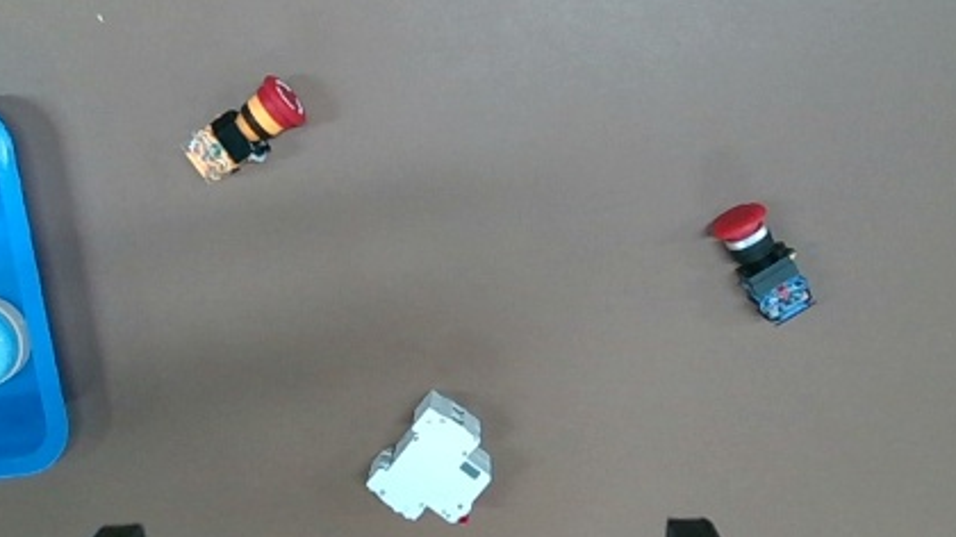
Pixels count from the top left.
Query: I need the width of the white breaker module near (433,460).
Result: 8.6 cm
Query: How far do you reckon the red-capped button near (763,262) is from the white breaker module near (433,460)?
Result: 25.8 cm
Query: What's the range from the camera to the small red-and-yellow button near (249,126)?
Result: 57.3 cm
